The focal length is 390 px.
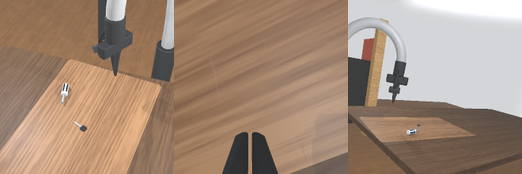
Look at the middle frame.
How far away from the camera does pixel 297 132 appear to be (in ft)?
0.832

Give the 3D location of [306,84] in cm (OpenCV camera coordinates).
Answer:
(2.7, -0.2, 23.2)

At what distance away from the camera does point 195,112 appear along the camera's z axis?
23.9 cm

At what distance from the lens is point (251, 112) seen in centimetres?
24.1

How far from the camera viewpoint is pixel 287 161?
0.879ft

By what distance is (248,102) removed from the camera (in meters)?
0.237

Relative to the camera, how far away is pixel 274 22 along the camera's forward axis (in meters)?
0.207

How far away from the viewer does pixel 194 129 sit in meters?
0.246

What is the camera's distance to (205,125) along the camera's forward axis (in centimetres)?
24.5

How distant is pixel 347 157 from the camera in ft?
0.885
